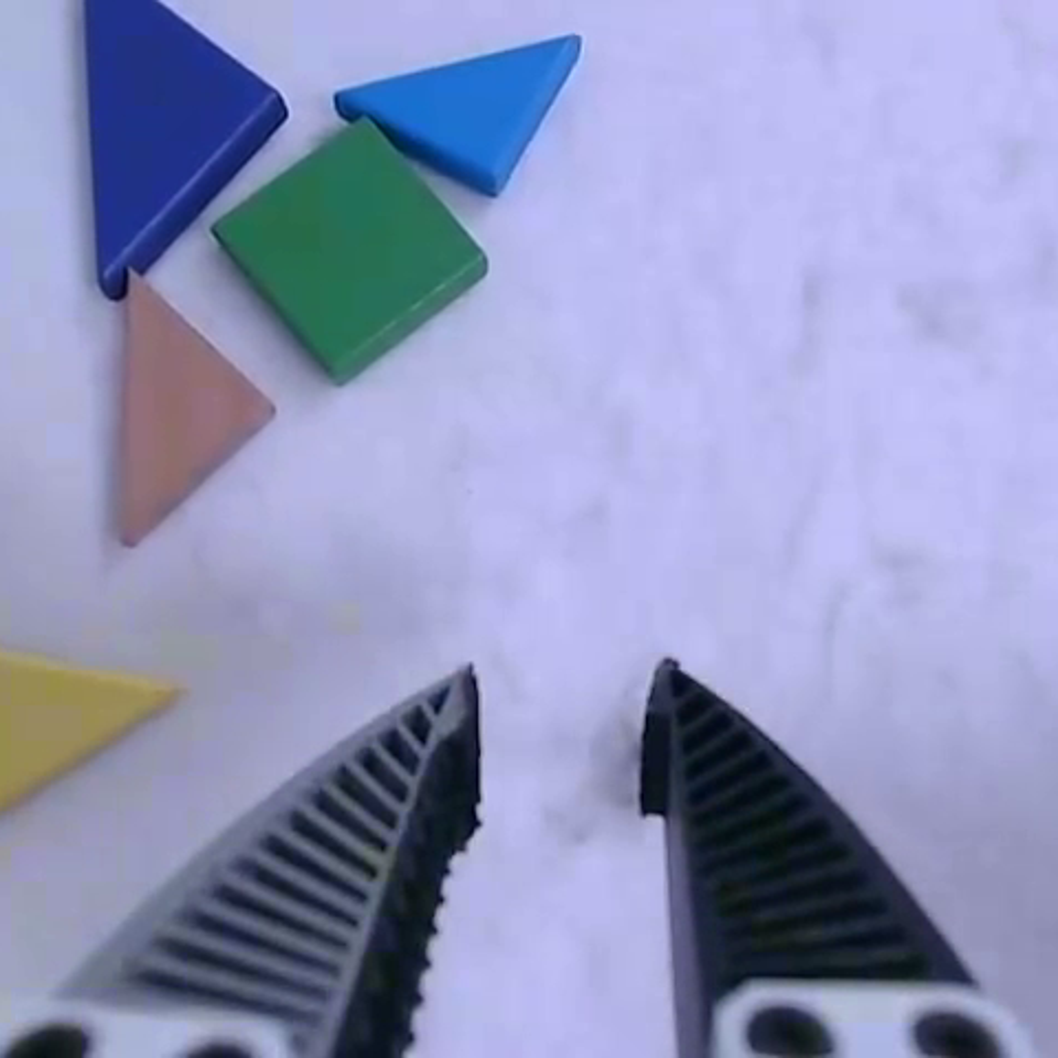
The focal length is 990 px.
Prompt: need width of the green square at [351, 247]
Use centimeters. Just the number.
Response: 3.6

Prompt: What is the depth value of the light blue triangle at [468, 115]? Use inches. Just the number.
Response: 7.4

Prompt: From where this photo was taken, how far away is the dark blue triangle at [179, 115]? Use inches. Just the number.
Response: 7.3

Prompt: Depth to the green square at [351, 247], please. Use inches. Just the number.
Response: 7.1

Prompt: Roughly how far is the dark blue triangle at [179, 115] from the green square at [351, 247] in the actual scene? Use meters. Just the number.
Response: 0.042

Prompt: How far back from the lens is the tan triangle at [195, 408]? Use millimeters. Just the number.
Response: 177

